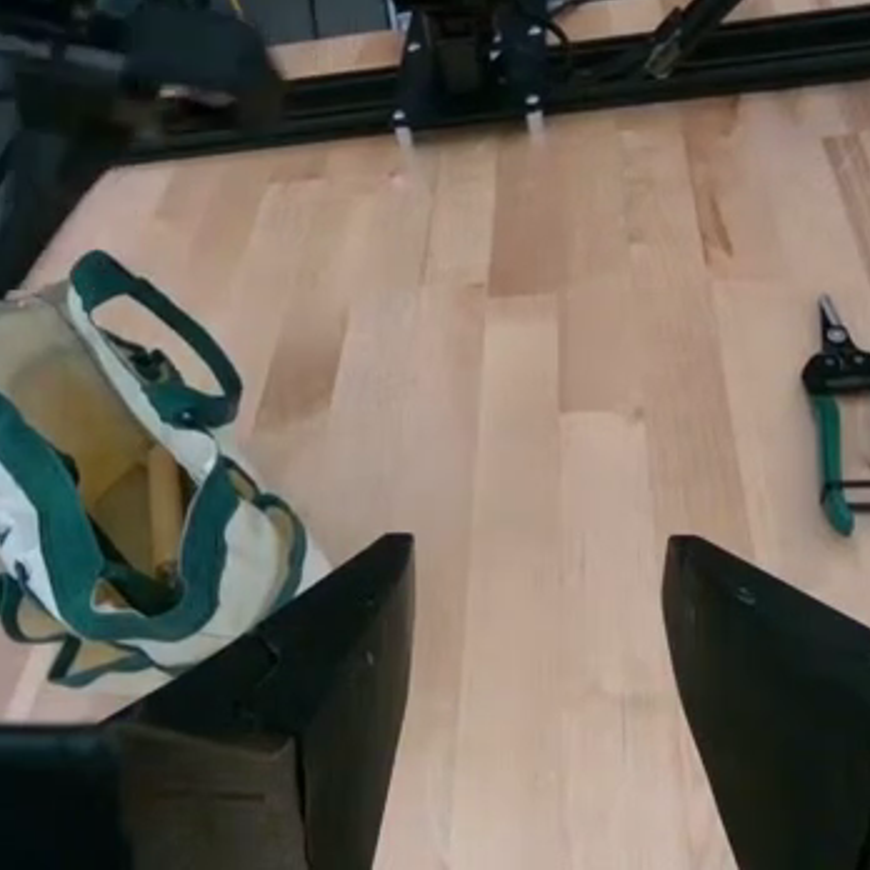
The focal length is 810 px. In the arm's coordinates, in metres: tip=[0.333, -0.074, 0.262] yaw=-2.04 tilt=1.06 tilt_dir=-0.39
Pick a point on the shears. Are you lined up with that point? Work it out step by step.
Shears: at (851, 371)
Going straight down, the gripper lands: below the image
Error right in the image ≈ 0.169 m
Error up in the image ≈ 0.256 m
Image right, in the arm's axes = (cos(yaw), sin(yaw)) = (cos(-2.04), sin(-2.04)) = (-0.452, -0.892)
Image up, in the arm's axes = (-sin(yaw), cos(yaw)) = (0.892, -0.452)
Move = error right × image right + error up × image up = 0.169 × (-0.452, -0.892) + 0.256 × (0.892, -0.452) = (0.152, -0.266) m
New position = tip + move = (0.333, -0.074) + (0.152, -0.266) = (0.485, -0.340) m
Distance to move = √(0.152² + (-0.266)²) = 0.306 m
Lined up (within 0.02 m)? 0.306 ≥ 0.02, so no
